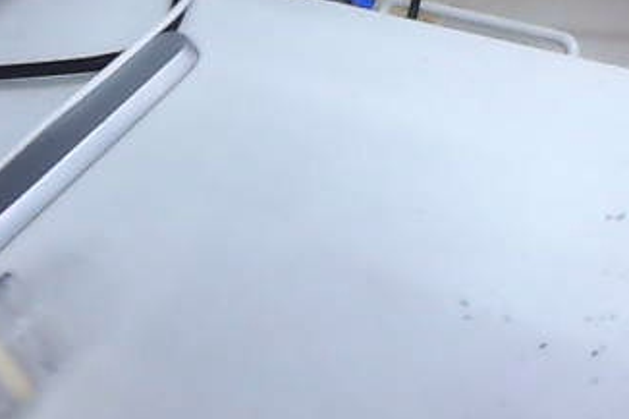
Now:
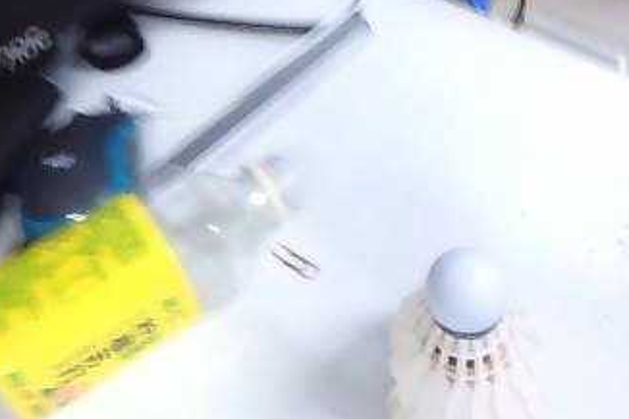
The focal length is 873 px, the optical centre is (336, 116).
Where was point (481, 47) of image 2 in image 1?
[364, 48]
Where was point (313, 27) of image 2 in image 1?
[114, 59]
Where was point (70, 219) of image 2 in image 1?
out of view
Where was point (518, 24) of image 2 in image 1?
[415, 16]
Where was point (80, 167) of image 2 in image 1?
out of view
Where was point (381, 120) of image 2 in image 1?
[219, 181]
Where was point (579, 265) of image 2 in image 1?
[579, 377]
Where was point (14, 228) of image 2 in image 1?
out of view
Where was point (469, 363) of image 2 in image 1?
out of view
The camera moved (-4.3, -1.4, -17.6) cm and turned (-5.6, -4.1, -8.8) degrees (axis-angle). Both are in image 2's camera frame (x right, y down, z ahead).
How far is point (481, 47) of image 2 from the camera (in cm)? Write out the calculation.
Match in image 1: (364, 48)
Lens distortion: small
With the camera's turn undone = (364, 48) rotated by (5.6, 4.1, 8.8) degrees = (444, -29)
Parallax in y = -29 - 47 = -76 px
Pixels from centre = -29 - 116 = -145 px
Depth = (focal length * move down - pixels from centre * move ahead) / parallax = (873 * (-1.4) - (-145) * (-17.6)) / (-76) = (-1222.2 - 2552) / (-76) = -3774.2 / (-76) = 49.7 cm
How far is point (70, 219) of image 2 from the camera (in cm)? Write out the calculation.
Match in image 1: out of view, so can't triangulate
Depth by eye ~ 39.1 cm
